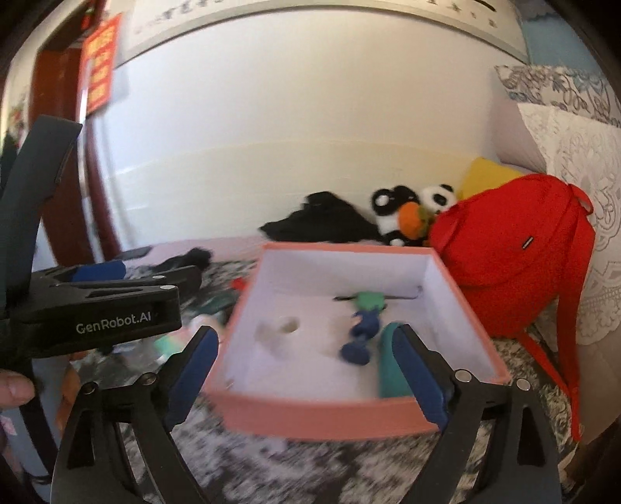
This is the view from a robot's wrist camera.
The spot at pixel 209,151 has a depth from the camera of 74.1 cm.
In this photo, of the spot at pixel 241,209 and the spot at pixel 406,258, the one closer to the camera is the spot at pixel 406,258.
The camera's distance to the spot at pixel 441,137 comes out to 67.2 cm.
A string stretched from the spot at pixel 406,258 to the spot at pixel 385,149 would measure 46.7 cm.
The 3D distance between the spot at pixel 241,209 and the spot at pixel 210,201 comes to 13.3 cm.
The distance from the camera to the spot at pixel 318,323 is 45.6 cm.
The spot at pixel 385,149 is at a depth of 72.1 cm.
